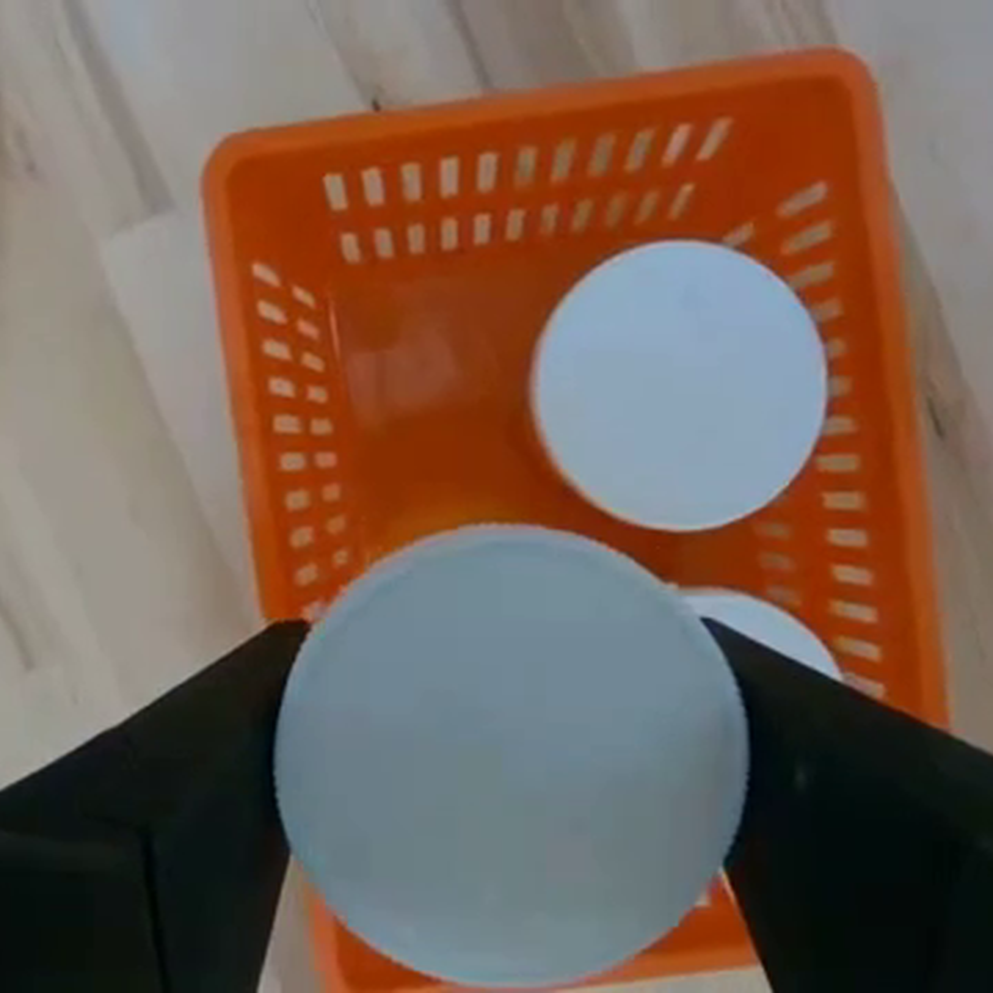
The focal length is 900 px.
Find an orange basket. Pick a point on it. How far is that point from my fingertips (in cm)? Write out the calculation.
Where the fingertips would meet: at (503, 661), depth ~ 11.0 cm
Orange basket: at (409, 224), depth ~ 17.9 cm
Ahead = object depth - fingertip depth = 17.9 - 11.0 = 6.9 cm
Right of the fingertips ~ -1.2 cm
Down from the fingertips ~ -7.5 cm
Total distance = sqrt(ahead**2 + right**2 + down**2) = sqrt(6.9**2 + (-1.2)**2 + (-7.5)**2) = 10.3 cm
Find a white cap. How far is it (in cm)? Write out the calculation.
Pixel: (679, 348)
Opposite edges: (533, 386), (826, 386)
Size in the image = 826 - 533 = 293 px
Actual size ~ 4.4 cm
Distance = focal length * actual size / size in the image = 900 * 4.4 / 293 = 13.5 cm
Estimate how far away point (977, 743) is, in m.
0.206
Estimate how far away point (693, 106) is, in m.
0.149
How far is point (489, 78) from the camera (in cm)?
20.2
